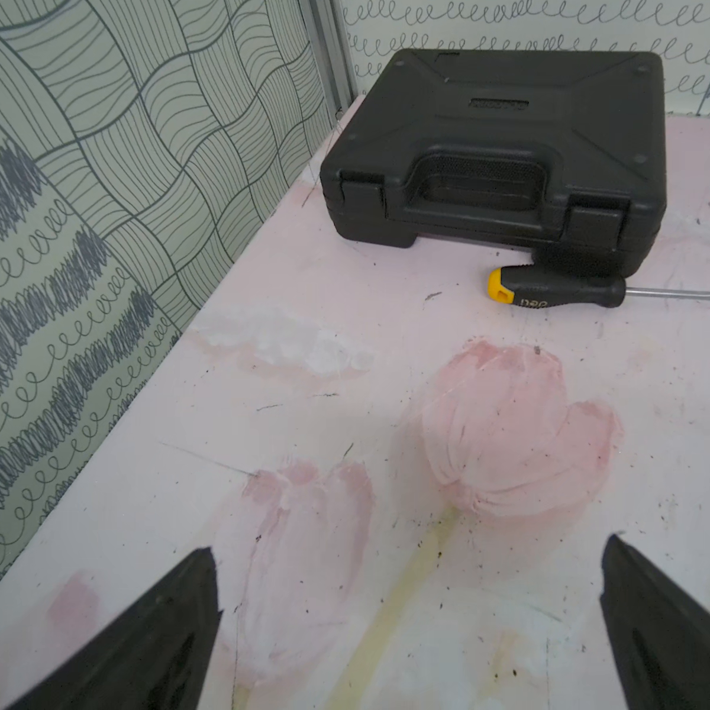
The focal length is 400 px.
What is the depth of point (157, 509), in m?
0.233
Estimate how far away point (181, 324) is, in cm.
36.1
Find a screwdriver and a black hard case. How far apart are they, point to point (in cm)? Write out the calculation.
Screwdriver: at (560, 292), depth ≈ 25.9 cm
Black hard case: at (496, 154), depth ≈ 26.9 cm
Offset in the image plane ≈ 9.7 cm
Depth offset = 26.9 − 25.9 = 1.0 cm
Straight-line distance = √(offset in the image plane² + depth offset²) = √(9.7² + 1.0²) = 9.8 cm
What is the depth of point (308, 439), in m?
0.245
